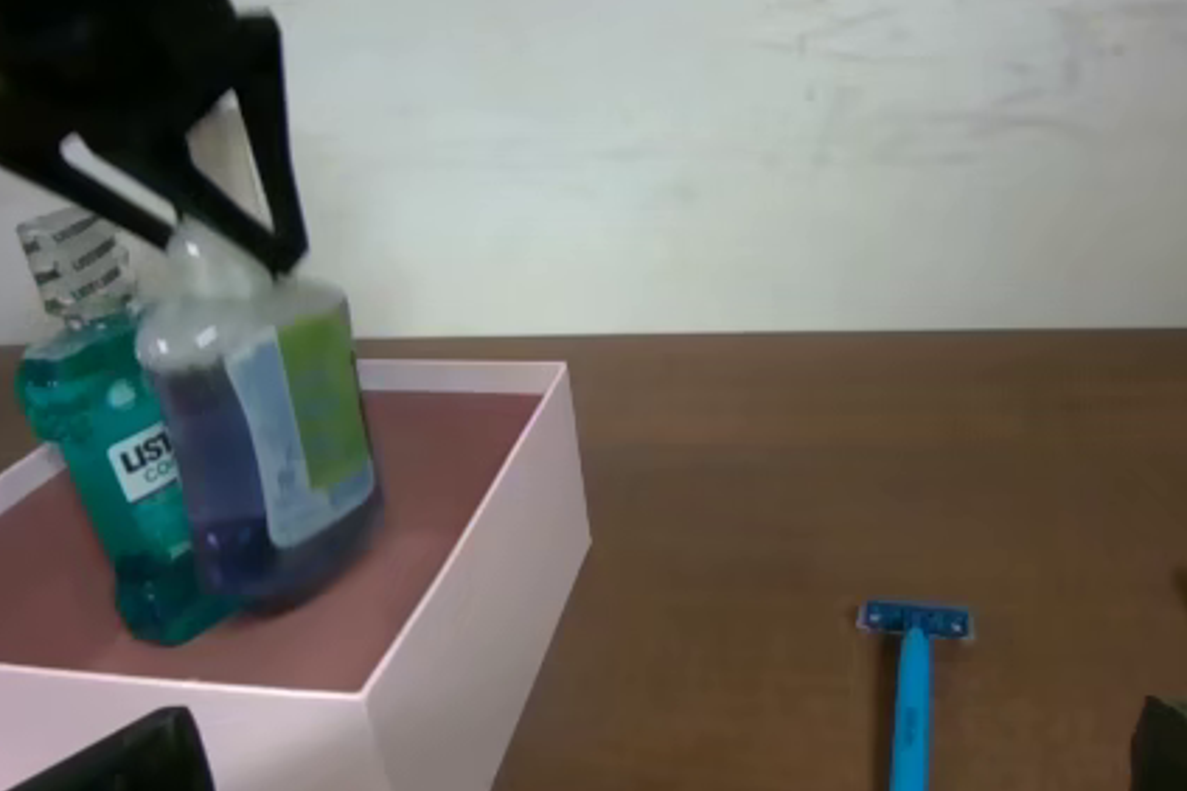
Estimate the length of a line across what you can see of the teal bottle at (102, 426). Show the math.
Physical size ≈ 17.3 cm
Endpoints: (40, 220), (168, 642)
Size in pixels = sqrt((168 - 40)^2 + (642 - 220)^2) = 441 px
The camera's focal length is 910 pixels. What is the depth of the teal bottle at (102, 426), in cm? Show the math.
Depth = focal length * physical size / size in pixels = 910 * 17.3 / 441 = 35.7 cm
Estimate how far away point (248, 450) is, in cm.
31.3
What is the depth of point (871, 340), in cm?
60.0
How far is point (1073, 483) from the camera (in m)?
0.437
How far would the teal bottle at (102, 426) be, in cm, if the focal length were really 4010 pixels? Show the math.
Depth = focal length * physical size / size in pixels = 4010 * 17.3 / 441 = 157.3 cm
